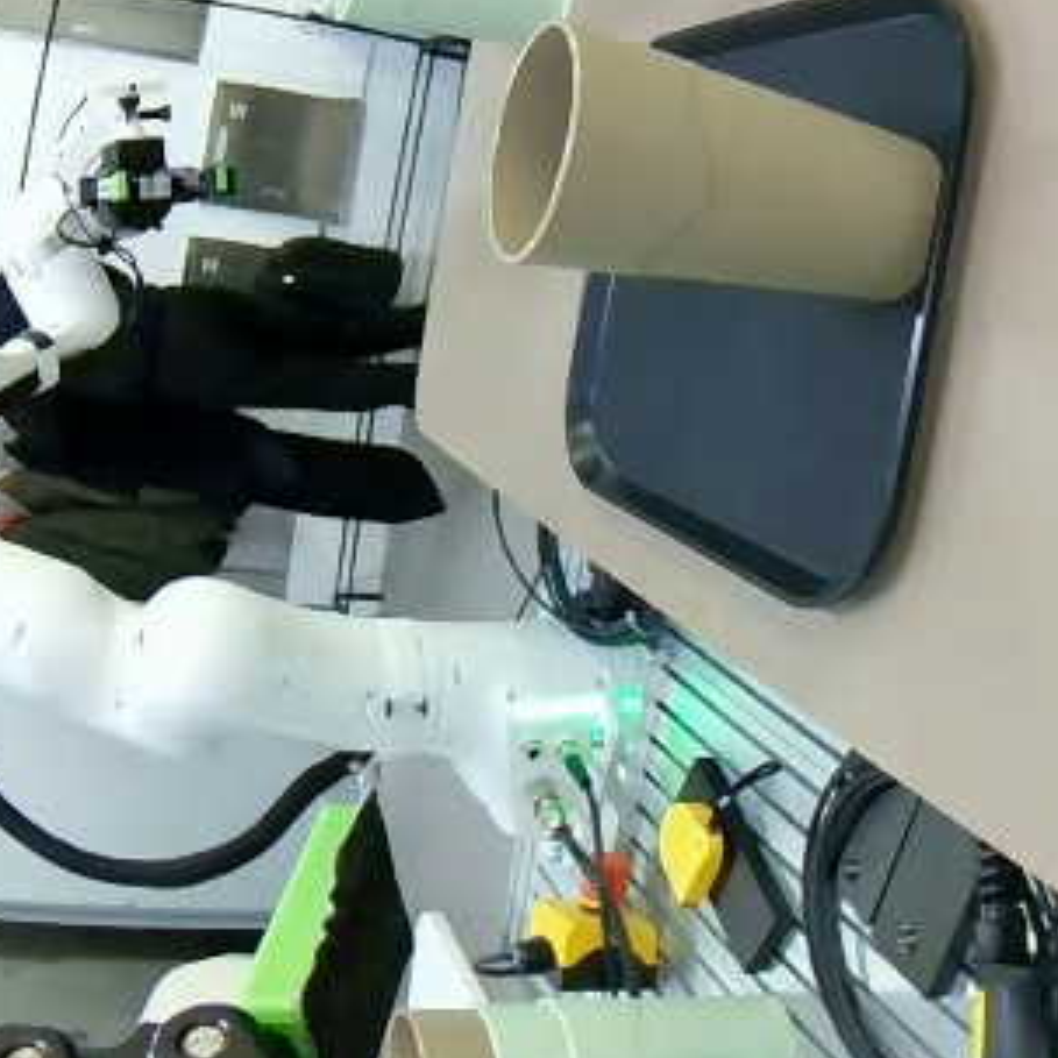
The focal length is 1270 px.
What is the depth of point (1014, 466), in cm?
43.1
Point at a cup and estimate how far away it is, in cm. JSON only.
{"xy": [644, 162], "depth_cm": 40.3}
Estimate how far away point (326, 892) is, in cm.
11.9
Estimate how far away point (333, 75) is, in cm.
400.2
